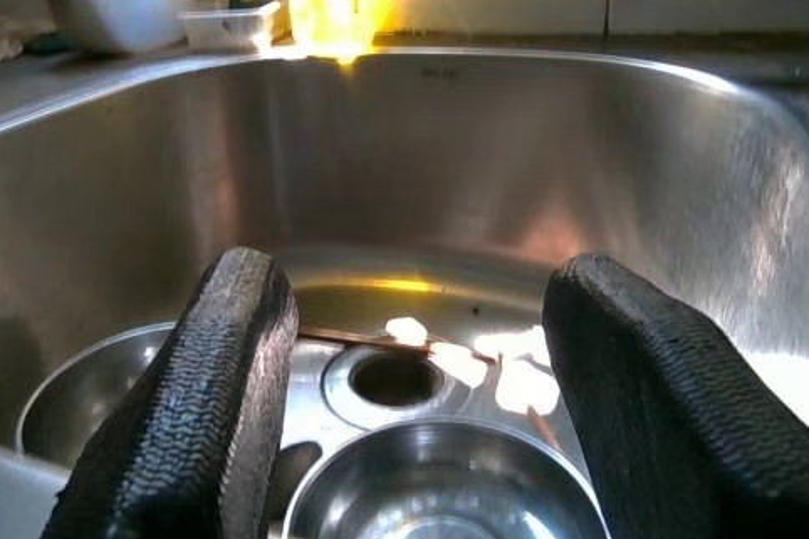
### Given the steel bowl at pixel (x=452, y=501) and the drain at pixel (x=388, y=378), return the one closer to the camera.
steel bowl

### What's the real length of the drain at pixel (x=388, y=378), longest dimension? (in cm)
7.1

